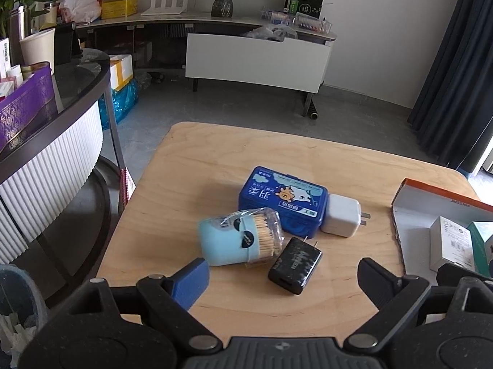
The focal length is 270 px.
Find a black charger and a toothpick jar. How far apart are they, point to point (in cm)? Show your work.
Black charger: pixel (295, 265), depth ≈ 20.9 cm
Toothpick jar: pixel (239, 240), depth ≈ 19.6 cm
Offset in the image plane ≈ 4.6 cm
Depth offset = 20.9 - 19.6 = 1.3 cm
Straight-line distance = √(offset in the image plane² + depth offset²) = √(4.6² + 1.3²) = 4.8 cm
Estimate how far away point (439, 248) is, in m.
0.247
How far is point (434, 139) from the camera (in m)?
1.124
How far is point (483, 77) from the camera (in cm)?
79.4
